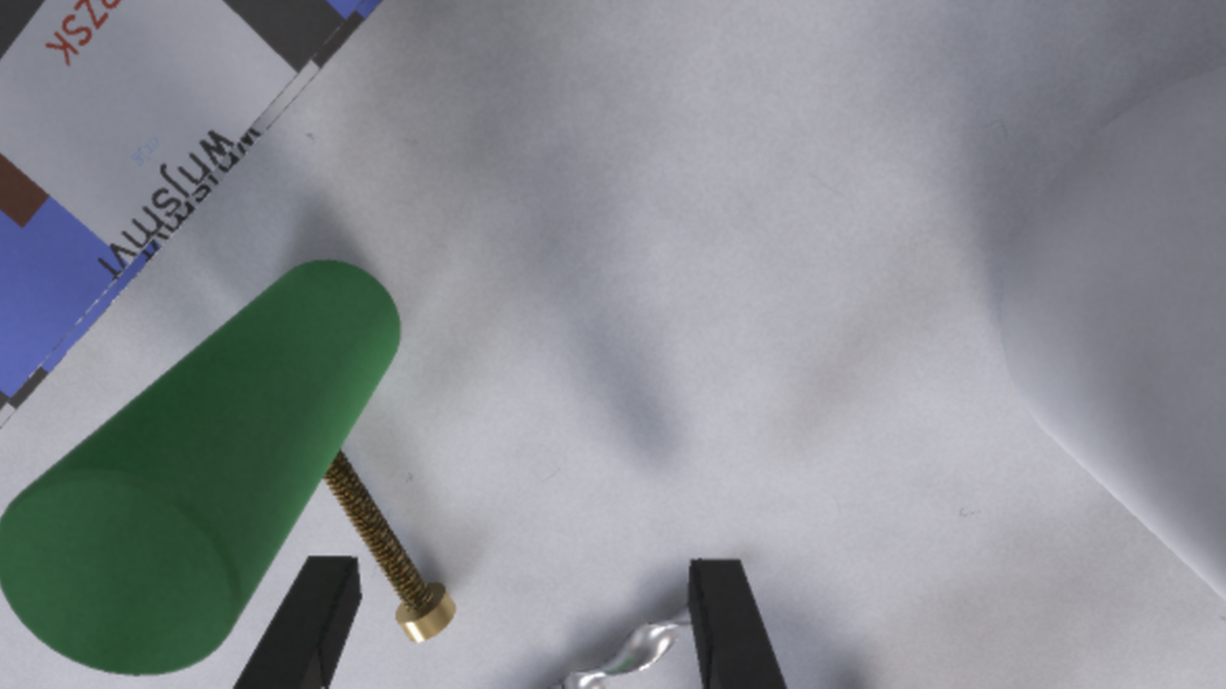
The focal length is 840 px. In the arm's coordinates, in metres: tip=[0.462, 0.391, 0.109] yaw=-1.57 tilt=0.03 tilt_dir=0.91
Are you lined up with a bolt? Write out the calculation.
Bolt: pixel (417, 594)
Where the gripper would land: (530, 527)
Error right in the image ≈ -0.022 m
Error up in the image ≈ -0.010 m
Image right, in the arm's axes = (cos(yaw), sin(yaw)) = (cos(-1.57), sin(-1.57)) = (0.001, -1.000)
Image up, in the arm's axes = (-sin(yaw), cos(yaw)) = (1.000, 0.001)
Move = error right × image right + error up × image up = -0.022 × (0.001, -1.000) + (-0.010) × (1.000, 0.001) = (-0.010, 0.022) m
Target = tip + move = (0.462, 0.391) + (-0.010, 0.022) = (0.452, 0.413) m
Length of the move = √((-0.010)² + 0.022²) = 0.024 m
Lined up (within 0.02 m)? 0.024 ≥ 0.02, so no
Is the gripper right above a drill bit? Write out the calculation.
Drill bit: pixel (631, 652)
Where the gripper would land: (530, 527)
Error right in the image ≈ 0.021 m
Error up in the image ≈ -0.026 m
Image right, in the arm's axes = (cos(yaw), sin(yaw)) = (cos(-1.57), sin(-1.57)) = (0.001, -1.000)
Image up, in the arm's axes = (-sin(yaw), cos(yaw)) = (1.000, 0.001)
Move = error right × image right + error up × image up = 0.021 × (0.001, -1.000) + (-0.026) × (1.000, 0.001) = (-0.026, -0.021) m
Target = tip + move = (0.462, 0.391) + (-0.026, -0.021) = (0.436, 0.370) m
Length of the move = √((-0.026)² + (-0.021)²) = 0.033 m
Lined up (within 0.02 m)? 0.033 ≥ 0.02, so no
